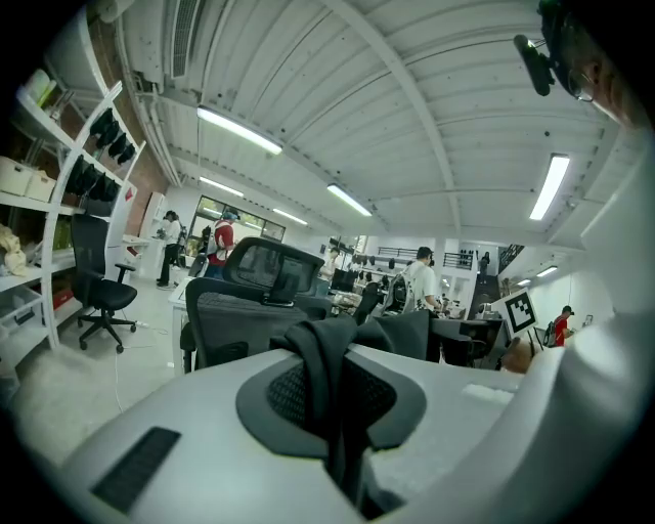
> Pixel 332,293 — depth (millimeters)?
3269
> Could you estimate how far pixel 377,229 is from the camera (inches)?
170.5
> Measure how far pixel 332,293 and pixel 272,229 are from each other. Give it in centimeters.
297.7
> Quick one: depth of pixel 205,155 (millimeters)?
2549
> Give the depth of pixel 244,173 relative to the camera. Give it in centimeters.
325.6
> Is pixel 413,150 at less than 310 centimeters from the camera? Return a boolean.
true
